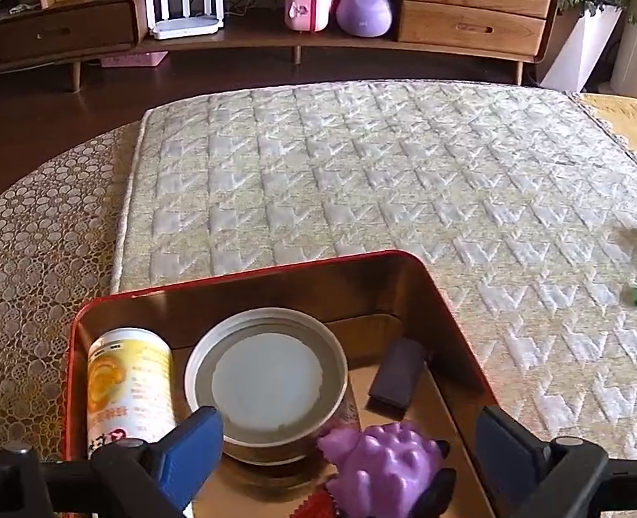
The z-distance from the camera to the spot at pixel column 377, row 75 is 164.6 cm.
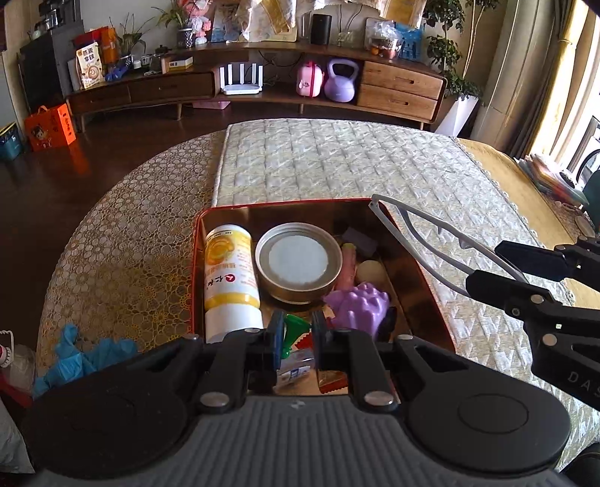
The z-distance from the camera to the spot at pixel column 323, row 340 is 10.5 cm.
